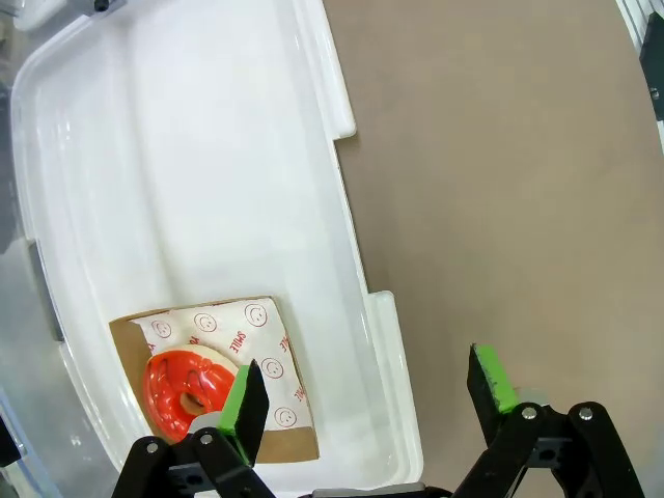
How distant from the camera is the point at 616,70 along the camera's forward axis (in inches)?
8.04

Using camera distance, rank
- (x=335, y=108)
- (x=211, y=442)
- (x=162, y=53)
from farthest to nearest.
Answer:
1. (x=162, y=53)
2. (x=335, y=108)
3. (x=211, y=442)

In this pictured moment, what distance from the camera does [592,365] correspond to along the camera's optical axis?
9.67 inches

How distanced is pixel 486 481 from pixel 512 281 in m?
0.203

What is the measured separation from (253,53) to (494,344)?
0.269 metres

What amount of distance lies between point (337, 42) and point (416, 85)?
6.2cm

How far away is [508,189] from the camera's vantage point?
23.3 cm

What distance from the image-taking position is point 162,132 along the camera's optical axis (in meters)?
0.252

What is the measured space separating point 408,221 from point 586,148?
5.75 inches

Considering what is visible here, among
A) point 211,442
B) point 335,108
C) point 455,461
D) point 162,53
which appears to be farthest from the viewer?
point 455,461

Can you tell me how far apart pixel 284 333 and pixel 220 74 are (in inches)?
7.45

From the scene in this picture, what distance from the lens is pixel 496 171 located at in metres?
0.233

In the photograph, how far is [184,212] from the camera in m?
0.259

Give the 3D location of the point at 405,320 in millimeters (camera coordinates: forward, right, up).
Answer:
(257, 52, -46)

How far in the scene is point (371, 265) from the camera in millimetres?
253

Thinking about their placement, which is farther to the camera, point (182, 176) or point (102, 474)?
point (102, 474)

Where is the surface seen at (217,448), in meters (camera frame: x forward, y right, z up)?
(0.088, -0.030, -0.052)

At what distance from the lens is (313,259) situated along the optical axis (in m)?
0.252

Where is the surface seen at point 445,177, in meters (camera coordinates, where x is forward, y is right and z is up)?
(0.238, 0.076, 0.050)

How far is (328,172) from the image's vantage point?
9.38 inches

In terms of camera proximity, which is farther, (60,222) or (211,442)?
(60,222)

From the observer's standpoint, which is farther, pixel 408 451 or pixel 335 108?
pixel 408 451

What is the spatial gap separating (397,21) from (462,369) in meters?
0.254
